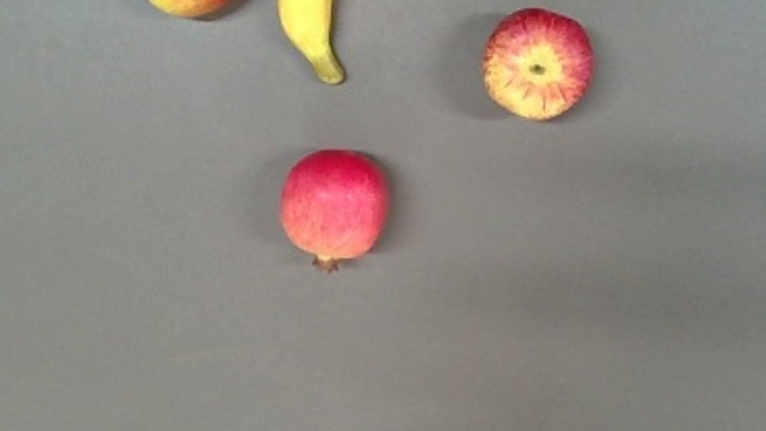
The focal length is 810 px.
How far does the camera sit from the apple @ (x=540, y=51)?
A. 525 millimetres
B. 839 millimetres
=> A
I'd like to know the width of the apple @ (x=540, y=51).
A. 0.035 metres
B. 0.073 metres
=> B
